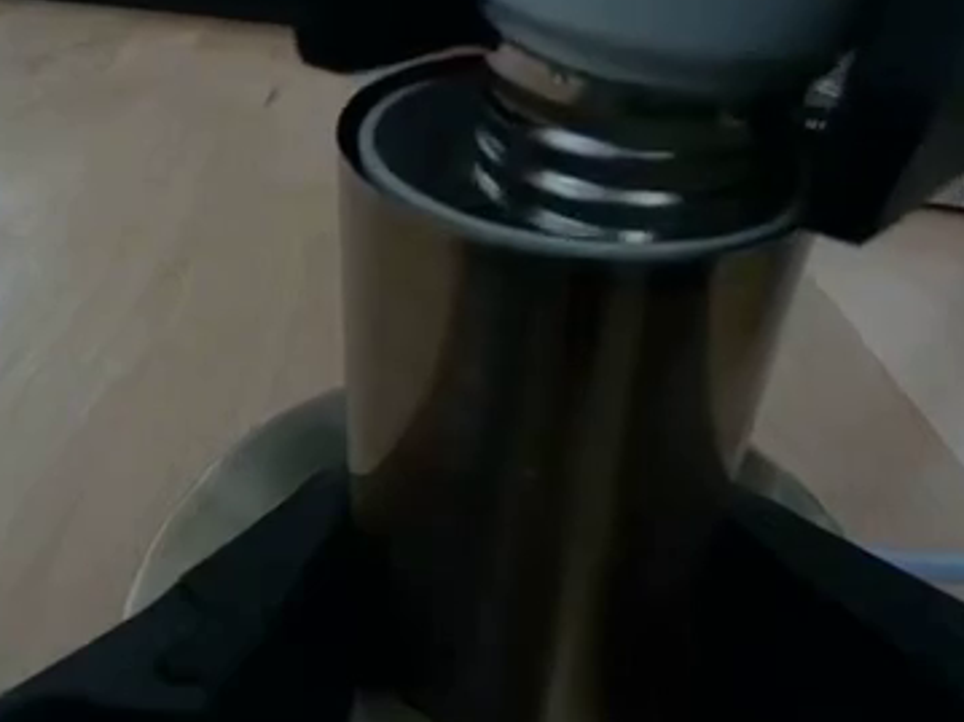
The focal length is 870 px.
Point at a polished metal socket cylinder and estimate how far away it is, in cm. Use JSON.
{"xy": [567, 285], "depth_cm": 6.0}
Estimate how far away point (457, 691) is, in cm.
9.0
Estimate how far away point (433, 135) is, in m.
0.070
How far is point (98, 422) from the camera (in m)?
0.168
